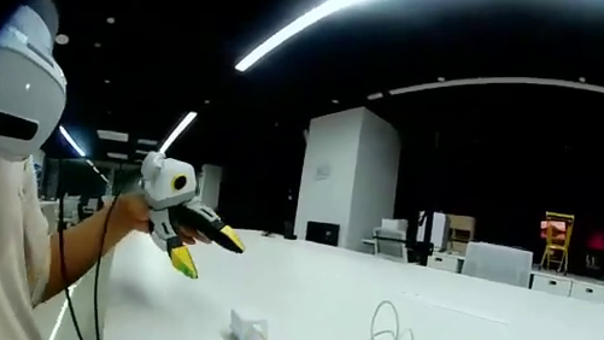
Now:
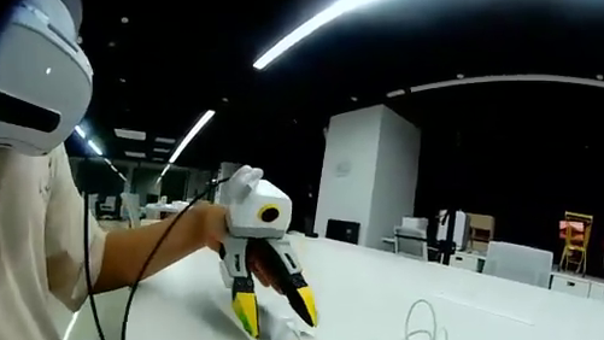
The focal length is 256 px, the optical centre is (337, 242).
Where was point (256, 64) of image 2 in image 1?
[238, 66]
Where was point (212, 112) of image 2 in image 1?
[194, 114]
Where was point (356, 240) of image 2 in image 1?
[336, 242]
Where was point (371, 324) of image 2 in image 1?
[339, 325]
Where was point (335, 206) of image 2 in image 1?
[315, 209]
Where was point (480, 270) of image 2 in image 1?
[459, 271]
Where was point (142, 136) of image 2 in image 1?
[125, 138]
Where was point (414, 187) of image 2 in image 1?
[394, 189]
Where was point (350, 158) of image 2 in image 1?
[330, 161]
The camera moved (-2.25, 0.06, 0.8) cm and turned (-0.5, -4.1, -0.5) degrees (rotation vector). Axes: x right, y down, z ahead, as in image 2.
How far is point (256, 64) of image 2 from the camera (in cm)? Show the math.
In image 1: (238, 66)
Lens distortion: too large to triangulate
Estimated depth: about 229.3 cm
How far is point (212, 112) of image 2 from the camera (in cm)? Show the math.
In image 1: (194, 114)
Lens distortion: too large to triangulate
Estimated depth: about 364.5 cm
